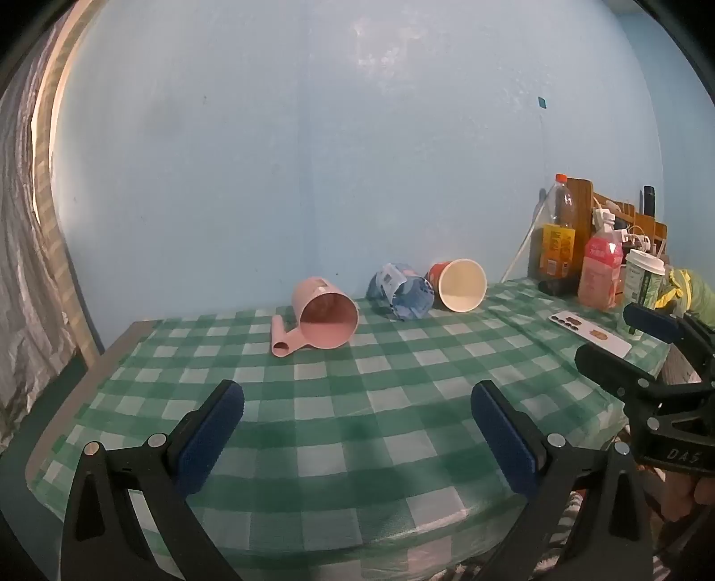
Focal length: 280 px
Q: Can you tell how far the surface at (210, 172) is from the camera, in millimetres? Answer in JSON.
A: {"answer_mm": 369}
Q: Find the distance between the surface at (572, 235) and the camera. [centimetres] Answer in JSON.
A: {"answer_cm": 47.1}
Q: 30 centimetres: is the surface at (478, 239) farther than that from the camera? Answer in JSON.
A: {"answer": true}
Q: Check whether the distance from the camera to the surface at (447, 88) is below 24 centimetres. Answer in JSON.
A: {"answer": false}
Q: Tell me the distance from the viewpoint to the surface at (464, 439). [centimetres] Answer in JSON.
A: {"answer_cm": 19.2}
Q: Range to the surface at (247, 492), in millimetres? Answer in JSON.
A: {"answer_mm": 146}
